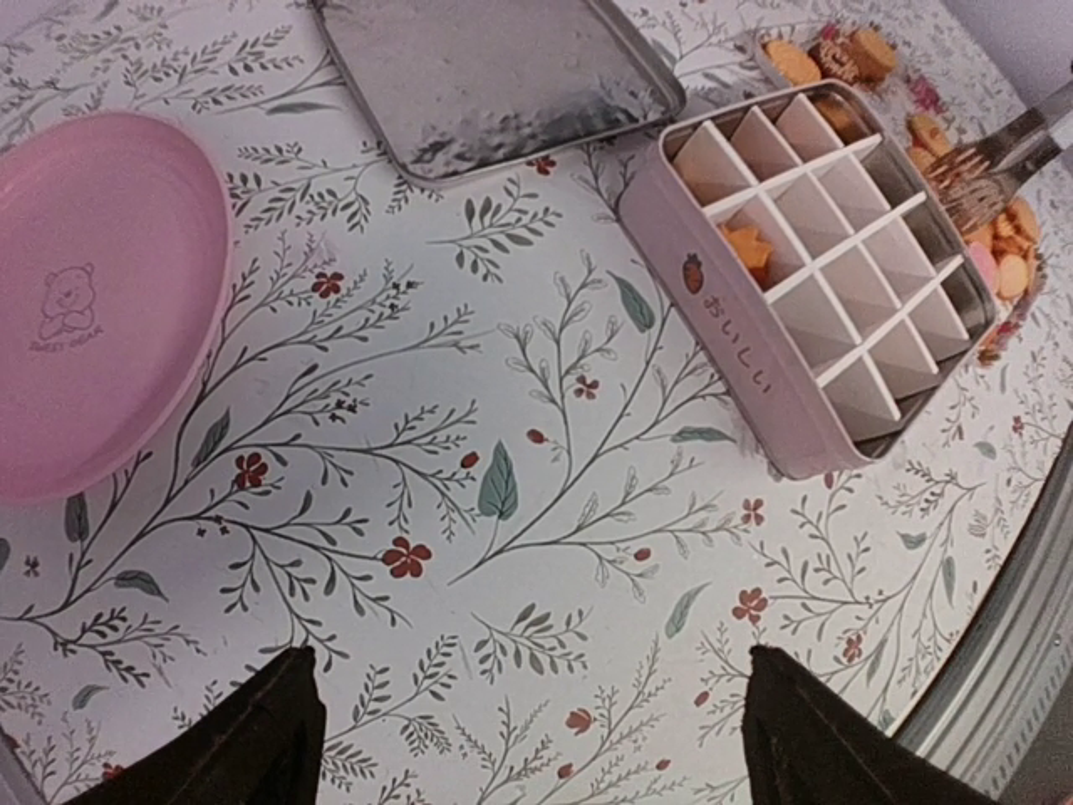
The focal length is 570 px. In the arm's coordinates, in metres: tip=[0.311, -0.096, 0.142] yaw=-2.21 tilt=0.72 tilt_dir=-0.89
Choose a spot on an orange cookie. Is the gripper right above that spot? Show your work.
Orange cookie: pixel (788, 57)
Going straight down, the gripper lands at: (463, 600)
Error right in the image ~ 0.219 m
Error up in the image ~ 0.349 m
Image right, in the arm's axes = (cos(yaw), sin(yaw)) = (cos(-2.21), sin(-2.21)) = (-0.597, -0.803)
Image up, in the arm's axes = (-sin(yaw), cos(yaw)) = (0.803, -0.597)
Move = error right * image right + error up * image up = 0.219 * (-0.597, -0.803) + 0.349 * (0.803, -0.597) = (0.150, -0.384) m
New position = tip + move = (0.311, -0.096) + (0.150, -0.384) = (0.461, -0.480) m
Distance to move = sqrt(0.150**2 + (-0.384)**2) = 0.412 m
Lined up (within 0.02 m)? 0.412 >= 0.02, so no
